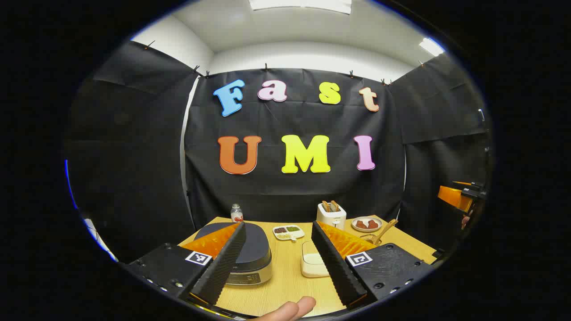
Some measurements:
the spot at [279, 231] or the spot at [284, 146] in front = The spot at [279, 231]
spatial distance the spot at [400, 198] to the spot at [284, 146] = 37 inches
distance from camera to the spot at [369, 184] = 34 inches
camera depth of the spot at [238, 203] = 34 inches
measured depth of the spot at [368, 158] = 35 inches
3D distance between the spot at [395, 117] and the spot at [368, 158] = 19 inches
